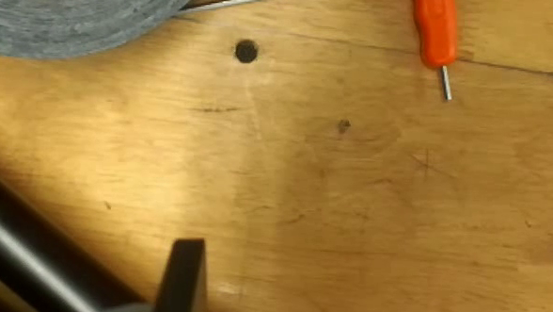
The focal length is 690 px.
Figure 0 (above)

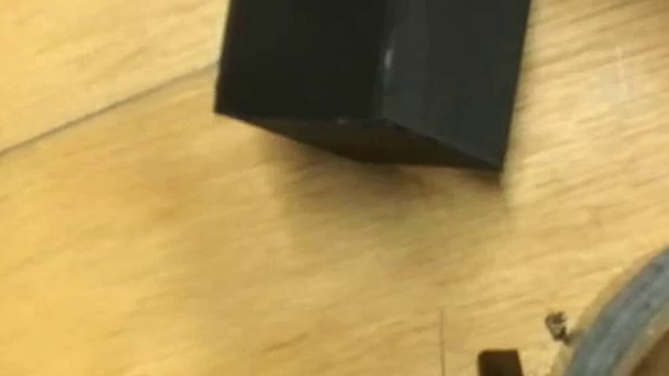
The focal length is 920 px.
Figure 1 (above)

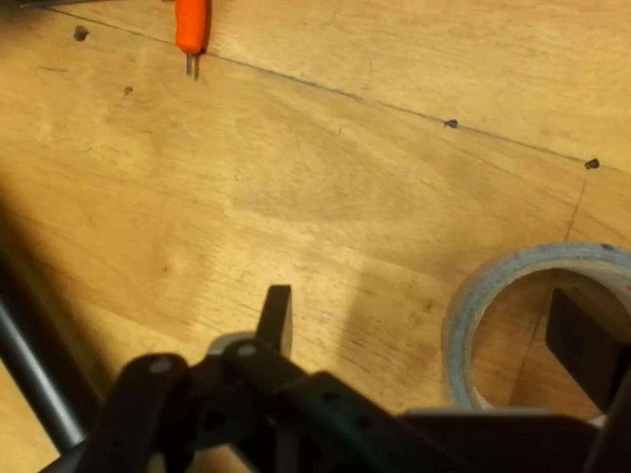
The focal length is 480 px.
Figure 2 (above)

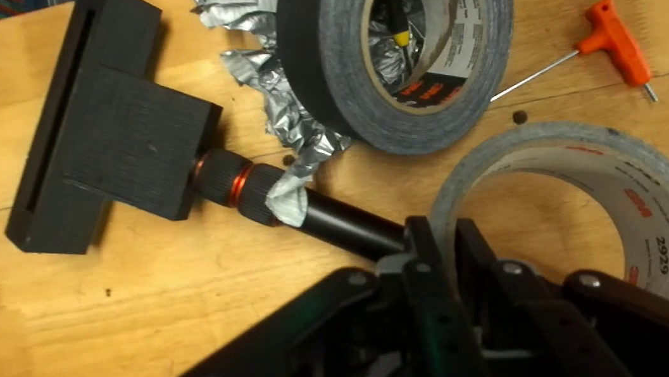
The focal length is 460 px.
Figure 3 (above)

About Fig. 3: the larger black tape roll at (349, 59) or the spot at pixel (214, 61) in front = the larger black tape roll at (349, 59)
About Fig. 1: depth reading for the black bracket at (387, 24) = 5.6 in
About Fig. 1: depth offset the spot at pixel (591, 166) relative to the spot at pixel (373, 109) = 1.6 in
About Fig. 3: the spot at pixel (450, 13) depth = 10.5 in
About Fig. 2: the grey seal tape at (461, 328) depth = 7.3 in
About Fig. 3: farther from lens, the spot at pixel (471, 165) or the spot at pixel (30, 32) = the spot at pixel (30, 32)
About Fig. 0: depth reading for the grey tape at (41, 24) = 8.5 in
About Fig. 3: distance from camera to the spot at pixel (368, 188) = 12.7 in
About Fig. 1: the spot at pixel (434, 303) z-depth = 7.3 in
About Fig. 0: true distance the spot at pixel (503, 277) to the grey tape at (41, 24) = 7.9 in
